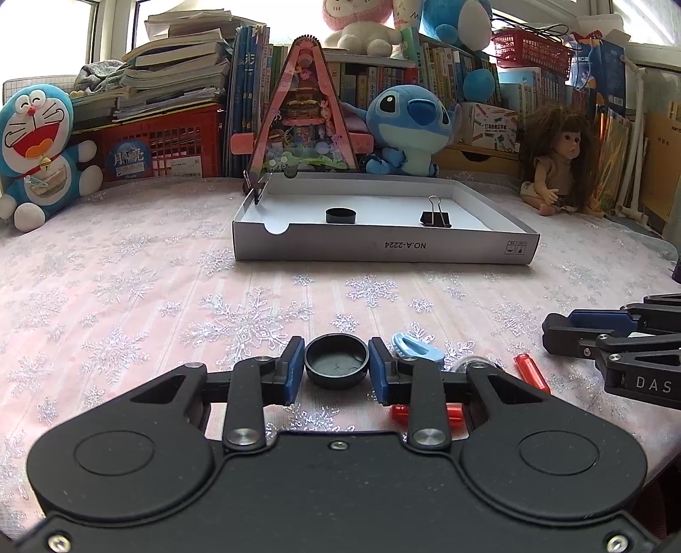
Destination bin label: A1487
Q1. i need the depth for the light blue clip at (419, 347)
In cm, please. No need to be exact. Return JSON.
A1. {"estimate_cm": 17}

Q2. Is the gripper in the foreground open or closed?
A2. Its jaws are closed on a small, round black object.

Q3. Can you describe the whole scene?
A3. A table with a pale pink, snowflake-patterned cloth holds a shallow white box and a few small items. Behind it are books, plush toys and a doll in front of windows. A black gripper is in the foreground, with part of another one at the right.

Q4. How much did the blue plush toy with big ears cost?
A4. I can't tell from the photo.

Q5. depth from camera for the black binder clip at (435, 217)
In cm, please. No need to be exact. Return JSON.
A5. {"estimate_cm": 37}

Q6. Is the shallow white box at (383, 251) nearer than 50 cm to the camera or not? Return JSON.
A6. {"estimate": true}

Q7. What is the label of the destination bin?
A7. A1487

